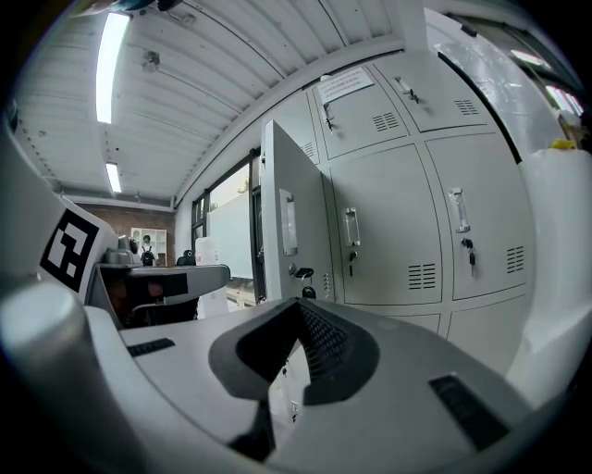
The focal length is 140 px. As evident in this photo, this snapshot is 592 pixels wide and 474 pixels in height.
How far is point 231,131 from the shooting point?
154.0 cm

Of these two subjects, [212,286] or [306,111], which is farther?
[306,111]

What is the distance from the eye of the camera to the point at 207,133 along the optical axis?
1.642m

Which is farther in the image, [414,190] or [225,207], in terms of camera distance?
[225,207]

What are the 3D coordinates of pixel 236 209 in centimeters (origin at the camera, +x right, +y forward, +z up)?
(-98.7, 208.2, 36.2)

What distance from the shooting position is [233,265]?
206.4 cm

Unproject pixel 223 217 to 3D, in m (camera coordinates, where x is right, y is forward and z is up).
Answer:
(-1.358, 2.328, 0.280)

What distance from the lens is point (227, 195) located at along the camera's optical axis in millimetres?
2357

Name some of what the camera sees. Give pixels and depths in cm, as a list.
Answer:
- open locker door (296, 186): 26.9 cm

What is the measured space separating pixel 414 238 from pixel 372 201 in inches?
5.73

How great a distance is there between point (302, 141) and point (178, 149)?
2.648 m

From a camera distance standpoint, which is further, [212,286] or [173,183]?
[173,183]

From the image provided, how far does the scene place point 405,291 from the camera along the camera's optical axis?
28.8 centimetres

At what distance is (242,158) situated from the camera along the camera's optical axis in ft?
6.622

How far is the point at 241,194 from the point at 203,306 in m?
1.583

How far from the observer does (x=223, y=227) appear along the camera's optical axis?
7.543ft

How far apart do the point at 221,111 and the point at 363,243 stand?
2.215 metres

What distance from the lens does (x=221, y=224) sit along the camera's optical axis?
2347 millimetres
